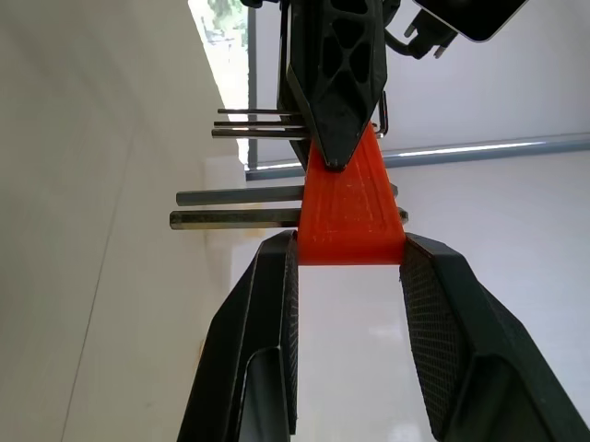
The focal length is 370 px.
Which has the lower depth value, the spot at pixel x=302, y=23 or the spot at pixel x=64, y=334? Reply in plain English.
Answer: From the camera's viewpoint, the closer of the spot at pixel x=302, y=23 and the spot at pixel x=64, y=334 is the spot at pixel x=302, y=23.
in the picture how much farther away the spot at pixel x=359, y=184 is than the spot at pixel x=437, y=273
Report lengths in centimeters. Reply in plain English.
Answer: The additional distance from the camera to the spot at pixel x=359, y=184, beyond the spot at pixel x=437, y=273, is 3.1 centimeters.
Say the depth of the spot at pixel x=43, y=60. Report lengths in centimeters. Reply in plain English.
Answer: The spot at pixel x=43, y=60 has a depth from the camera of 24.4 centimeters.
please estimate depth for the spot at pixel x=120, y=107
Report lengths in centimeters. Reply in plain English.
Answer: From the lens, the spot at pixel x=120, y=107 is about 34.3 centimeters away.
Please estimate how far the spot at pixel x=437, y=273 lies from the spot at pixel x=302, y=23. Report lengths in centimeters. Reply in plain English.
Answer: The distance of the spot at pixel x=437, y=273 from the spot at pixel x=302, y=23 is about 7.8 centimeters.
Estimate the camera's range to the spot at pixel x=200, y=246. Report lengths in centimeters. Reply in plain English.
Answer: From the viewpoint of this photo, the spot at pixel x=200, y=246 is 53.2 centimeters away.
